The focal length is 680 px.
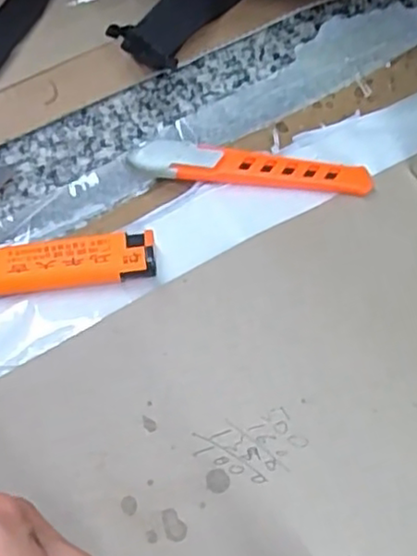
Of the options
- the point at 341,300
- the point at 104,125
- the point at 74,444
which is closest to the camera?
the point at 74,444

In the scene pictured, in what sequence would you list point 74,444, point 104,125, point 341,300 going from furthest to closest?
point 104,125 → point 341,300 → point 74,444

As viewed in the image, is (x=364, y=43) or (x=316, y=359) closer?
(x=316, y=359)

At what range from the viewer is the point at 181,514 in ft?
0.917

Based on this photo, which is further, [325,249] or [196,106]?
[196,106]

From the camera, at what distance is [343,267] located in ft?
1.081

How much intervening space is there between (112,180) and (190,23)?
102mm

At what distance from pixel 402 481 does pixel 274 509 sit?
0.184 feet

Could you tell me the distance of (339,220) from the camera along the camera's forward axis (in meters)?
0.341

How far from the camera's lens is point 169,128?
360 millimetres

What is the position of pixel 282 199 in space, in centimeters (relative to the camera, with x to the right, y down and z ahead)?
(3.7, -3.9, 34.3)

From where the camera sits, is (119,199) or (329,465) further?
(119,199)

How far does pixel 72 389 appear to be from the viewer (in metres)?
0.298

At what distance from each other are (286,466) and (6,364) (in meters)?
0.132

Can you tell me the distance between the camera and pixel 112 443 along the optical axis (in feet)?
0.953

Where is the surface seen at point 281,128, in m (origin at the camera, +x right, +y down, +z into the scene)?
(0.038, -0.079, 0.364)

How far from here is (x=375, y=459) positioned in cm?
29.2

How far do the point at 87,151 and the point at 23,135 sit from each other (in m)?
0.035

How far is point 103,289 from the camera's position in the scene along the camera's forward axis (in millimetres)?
316

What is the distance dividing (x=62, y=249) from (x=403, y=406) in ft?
0.559

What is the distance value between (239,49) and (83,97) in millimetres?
94

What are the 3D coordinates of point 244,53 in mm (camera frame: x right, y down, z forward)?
(20, -127, 390)

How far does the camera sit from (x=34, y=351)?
30.5 centimetres
